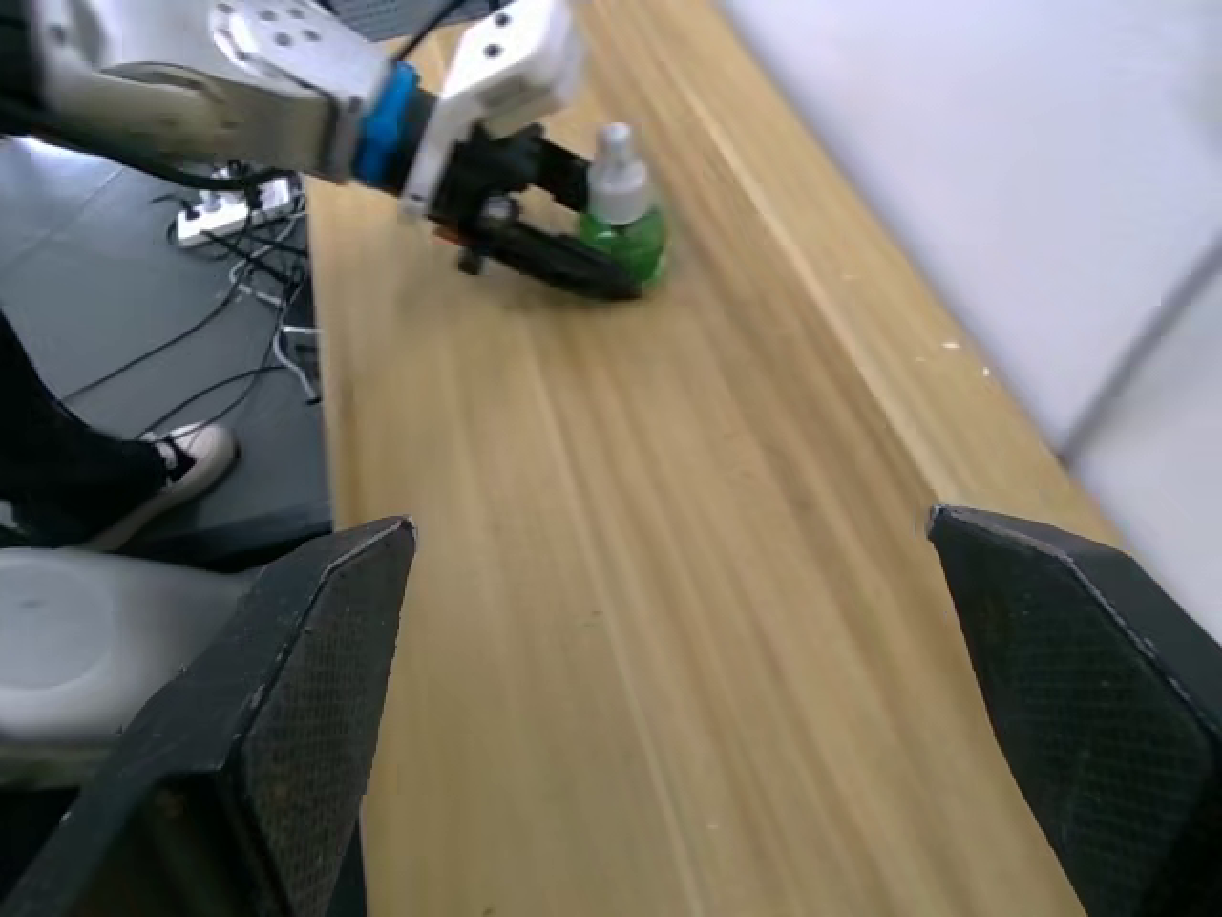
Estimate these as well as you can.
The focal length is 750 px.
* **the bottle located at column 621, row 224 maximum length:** 6.4 cm
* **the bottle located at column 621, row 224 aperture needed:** 3.4 cm
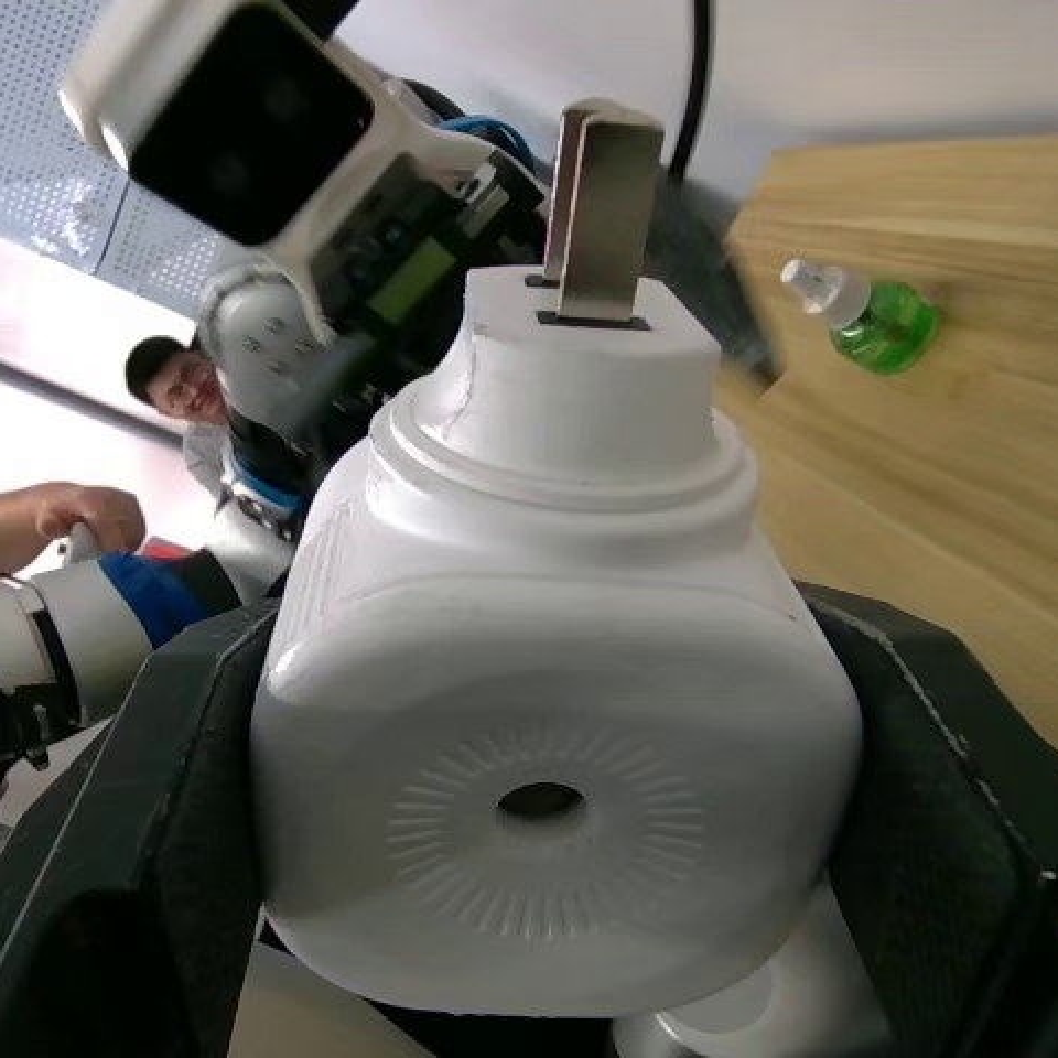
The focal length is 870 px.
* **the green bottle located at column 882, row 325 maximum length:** 8.3 cm
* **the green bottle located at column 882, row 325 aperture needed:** 3.5 cm
